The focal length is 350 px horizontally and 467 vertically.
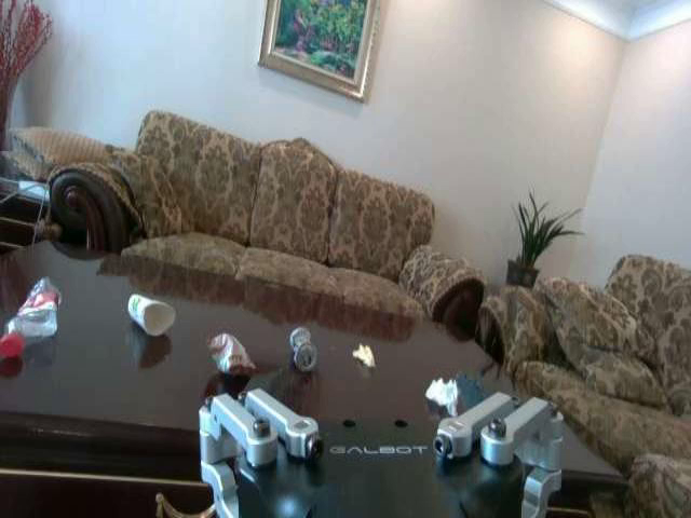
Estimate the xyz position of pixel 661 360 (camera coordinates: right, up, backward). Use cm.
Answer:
(147.8, -34.0, -164.1)

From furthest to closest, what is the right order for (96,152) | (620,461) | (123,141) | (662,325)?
(123,141)
(96,152)
(662,325)
(620,461)

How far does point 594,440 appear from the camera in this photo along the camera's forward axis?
127.8 cm

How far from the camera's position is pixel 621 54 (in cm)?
306.3

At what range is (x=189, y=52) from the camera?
243.4 cm

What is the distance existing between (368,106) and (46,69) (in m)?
2.176

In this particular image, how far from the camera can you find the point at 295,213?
2399 mm

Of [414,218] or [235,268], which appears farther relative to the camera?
[414,218]

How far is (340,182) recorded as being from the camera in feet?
8.179

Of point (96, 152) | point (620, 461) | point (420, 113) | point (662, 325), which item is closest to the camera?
point (620, 461)

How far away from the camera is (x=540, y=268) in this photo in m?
3.150

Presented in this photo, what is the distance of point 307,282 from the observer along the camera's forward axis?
186.3cm

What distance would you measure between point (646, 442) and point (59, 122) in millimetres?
3402

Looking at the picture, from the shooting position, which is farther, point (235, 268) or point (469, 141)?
point (469, 141)

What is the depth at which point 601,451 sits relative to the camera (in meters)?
1.250

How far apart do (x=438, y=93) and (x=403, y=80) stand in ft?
1.002

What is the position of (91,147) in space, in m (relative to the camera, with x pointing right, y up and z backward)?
(-1.535, 0.528, -2.087)

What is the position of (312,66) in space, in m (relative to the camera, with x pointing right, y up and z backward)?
(-0.261, 1.100, -2.588)

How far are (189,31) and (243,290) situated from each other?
71.71 inches

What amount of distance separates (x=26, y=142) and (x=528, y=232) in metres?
3.409

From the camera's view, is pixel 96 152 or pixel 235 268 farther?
pixel 96 152

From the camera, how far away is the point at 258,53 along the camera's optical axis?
2.514 m

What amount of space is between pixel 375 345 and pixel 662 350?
1.487m
